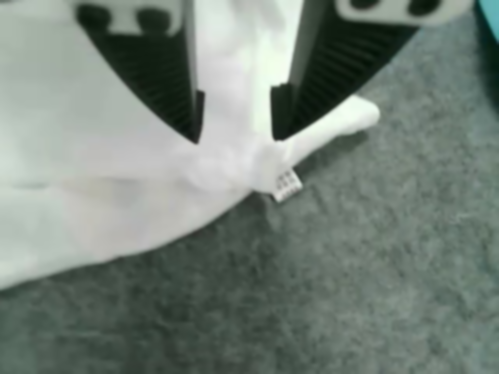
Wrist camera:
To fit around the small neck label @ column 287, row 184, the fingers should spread 1.4 centimetres.
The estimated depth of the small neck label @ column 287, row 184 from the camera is 15.9 centimetres.
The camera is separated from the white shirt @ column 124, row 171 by 16.2 centimetres.
